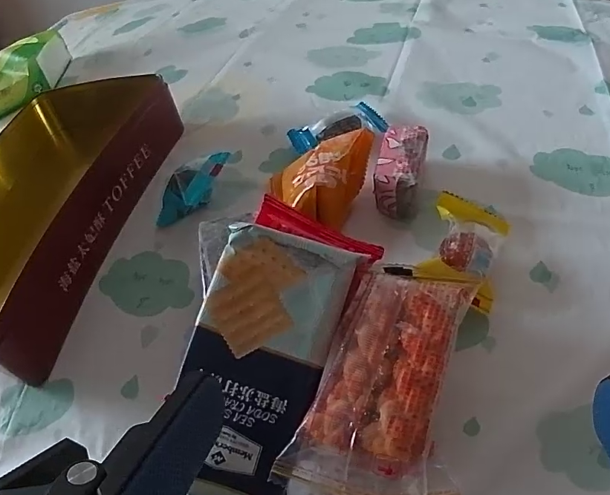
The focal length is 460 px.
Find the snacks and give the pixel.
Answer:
(332, 292)

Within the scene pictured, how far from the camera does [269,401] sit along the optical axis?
0.17 meters

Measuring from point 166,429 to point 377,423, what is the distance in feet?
0.28

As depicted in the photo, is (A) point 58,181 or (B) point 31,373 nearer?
(B) point 31,373

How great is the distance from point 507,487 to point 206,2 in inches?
25.52

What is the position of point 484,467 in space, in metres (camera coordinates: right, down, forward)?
(0.071, 0.093, 0.165)

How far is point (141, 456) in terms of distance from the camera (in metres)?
0.08

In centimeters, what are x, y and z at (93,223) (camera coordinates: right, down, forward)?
(-13.8, -1.5, 27.5)

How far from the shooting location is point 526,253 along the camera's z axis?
0.738 feet

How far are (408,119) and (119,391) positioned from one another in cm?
25.8

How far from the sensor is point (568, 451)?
6.20 inches

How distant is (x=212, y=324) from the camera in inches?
7.09

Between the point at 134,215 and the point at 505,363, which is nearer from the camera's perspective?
the point at 505,363

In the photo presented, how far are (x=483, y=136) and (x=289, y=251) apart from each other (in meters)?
0.18

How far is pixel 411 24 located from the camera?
415mm

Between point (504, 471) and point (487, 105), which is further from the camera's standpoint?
point (487, 105)

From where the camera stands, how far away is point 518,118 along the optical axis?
0.968 feet

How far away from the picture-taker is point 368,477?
14.6 cm
